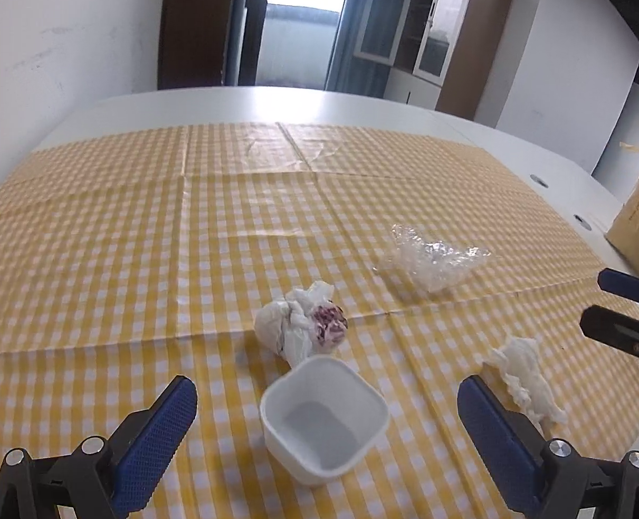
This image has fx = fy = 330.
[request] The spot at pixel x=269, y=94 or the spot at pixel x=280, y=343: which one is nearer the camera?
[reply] The spot at pixel x=280, y=343.
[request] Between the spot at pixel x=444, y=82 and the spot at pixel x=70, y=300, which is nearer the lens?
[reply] The spot at pixel x=70, y=300.
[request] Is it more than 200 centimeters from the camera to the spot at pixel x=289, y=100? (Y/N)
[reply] N.
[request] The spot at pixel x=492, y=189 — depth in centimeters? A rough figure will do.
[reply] 61 centimeters.
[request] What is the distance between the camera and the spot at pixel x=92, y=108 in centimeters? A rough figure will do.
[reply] 68 centimeters.
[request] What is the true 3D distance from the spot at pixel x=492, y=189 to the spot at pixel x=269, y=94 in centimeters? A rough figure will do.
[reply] 64 centimeters.
